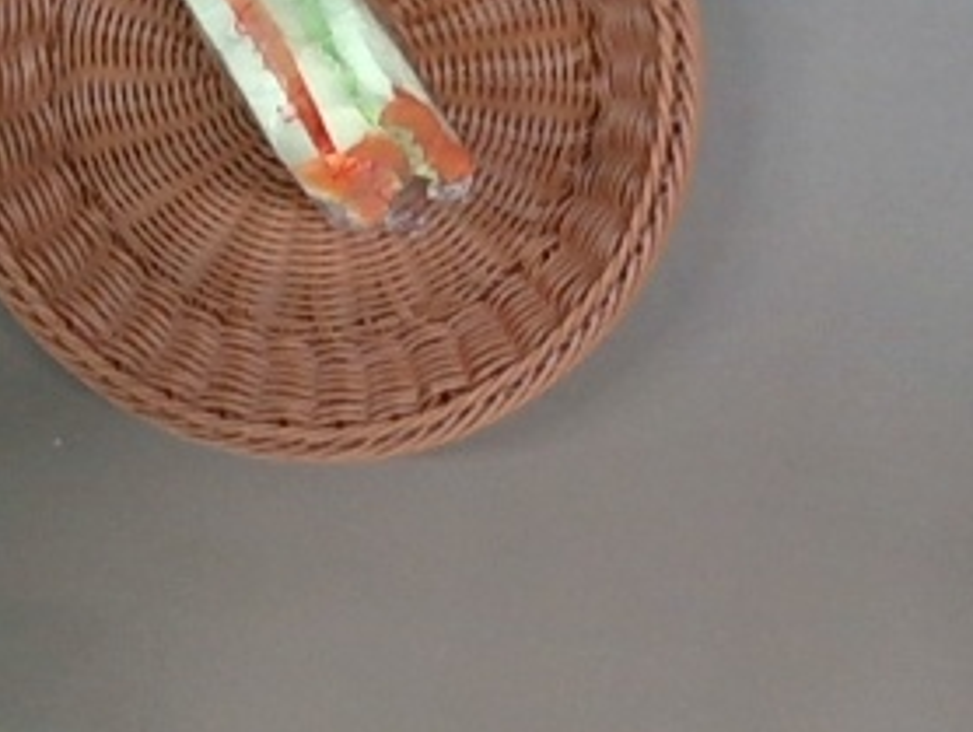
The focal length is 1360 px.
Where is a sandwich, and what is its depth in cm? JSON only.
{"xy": [306, 40], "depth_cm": 45.0}
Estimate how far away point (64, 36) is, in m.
0.54
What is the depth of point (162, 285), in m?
0.57
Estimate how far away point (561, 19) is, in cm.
53.9
